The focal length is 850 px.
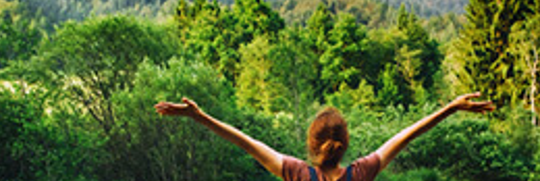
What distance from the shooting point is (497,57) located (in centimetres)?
4757

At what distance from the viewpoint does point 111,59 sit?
24.0m

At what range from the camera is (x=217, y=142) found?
21.8 metres

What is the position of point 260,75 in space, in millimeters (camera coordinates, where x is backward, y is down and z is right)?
(-46421, -791, -473)

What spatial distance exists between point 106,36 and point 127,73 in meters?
1.19

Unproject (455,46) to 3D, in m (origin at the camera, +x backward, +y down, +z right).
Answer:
(-49.69, -2.58, 10.99)

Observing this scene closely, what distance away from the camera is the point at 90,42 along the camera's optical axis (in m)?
23.8

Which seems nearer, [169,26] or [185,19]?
[169,26]

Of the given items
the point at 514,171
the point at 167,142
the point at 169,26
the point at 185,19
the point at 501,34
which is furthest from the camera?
the point at 185,19

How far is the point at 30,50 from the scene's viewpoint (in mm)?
26266

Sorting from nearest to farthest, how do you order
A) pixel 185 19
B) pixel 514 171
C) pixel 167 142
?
1. pixel 167 142
2. pixel 514 171
3. pixel 185 19

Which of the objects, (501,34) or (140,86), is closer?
(140,86)

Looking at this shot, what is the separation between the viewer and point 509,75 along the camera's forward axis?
155ft

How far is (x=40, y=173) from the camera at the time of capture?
20.7m

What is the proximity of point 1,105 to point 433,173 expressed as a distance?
1516 centimetres

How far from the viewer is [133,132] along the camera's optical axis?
2220 cm

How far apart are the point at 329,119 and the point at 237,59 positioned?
51.0m

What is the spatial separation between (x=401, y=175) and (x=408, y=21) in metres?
34.0

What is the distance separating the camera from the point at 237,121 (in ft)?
79.9

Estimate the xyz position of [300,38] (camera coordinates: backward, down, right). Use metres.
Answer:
(-46.24, -2.82, 1.66)

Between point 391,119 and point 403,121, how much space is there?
88cm

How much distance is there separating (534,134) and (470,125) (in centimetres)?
361

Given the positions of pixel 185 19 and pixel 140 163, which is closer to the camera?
pixel 140 163
